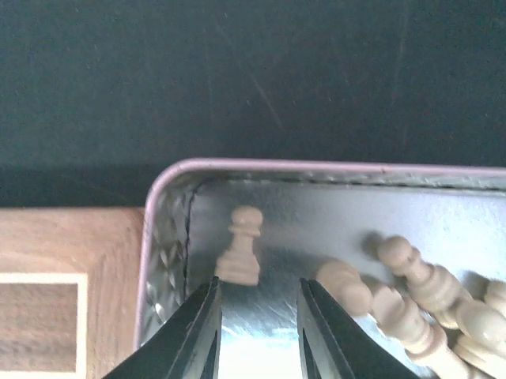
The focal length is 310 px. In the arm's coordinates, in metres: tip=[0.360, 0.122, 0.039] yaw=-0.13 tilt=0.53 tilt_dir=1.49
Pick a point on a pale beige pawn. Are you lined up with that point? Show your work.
Pale beige pawn: at (238, 266)
Going straight down, the gripper lands at: (260, 280)
Gap right in the picture ≈ -0.008 m
Gap up in the picture ≈ 0.007 m
Picture right, in the arm's axes = (cos(yaw), sin(yaw)) = (cos(-0.13), sin(-0.13)) = (0.992, -0.130)
Picture up, in the arm's axes = (-sin(yaw), cos(yaw)) = (0.130, 0.992)
Move = gap right · picture right + gap up · picture up = -0.008 · (0.992, -0.130) + 0.007 · (0.130, 0.992) = (-0.007, 0.008) m
Goal = tip + move = (0.360, 0.122) + (-0.007, 0.008) = (0.353, 0.130) m
Length of the move = √((-0.007)² + 0.008²) = 0.011 m
Lined up (within 0.02 m)? 0.011 < 0.02, so yes
